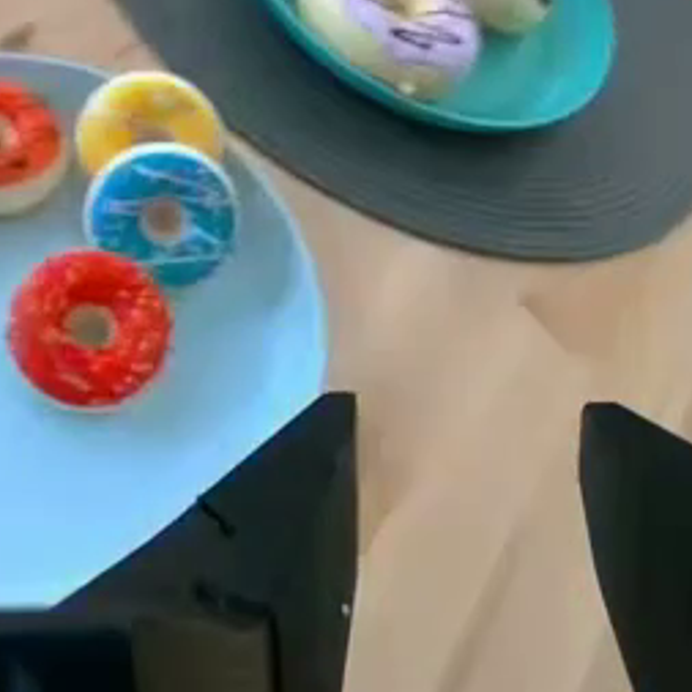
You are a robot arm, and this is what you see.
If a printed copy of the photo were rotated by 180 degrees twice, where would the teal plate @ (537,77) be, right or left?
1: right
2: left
1
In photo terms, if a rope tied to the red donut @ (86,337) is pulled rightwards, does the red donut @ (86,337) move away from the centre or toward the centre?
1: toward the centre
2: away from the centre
1
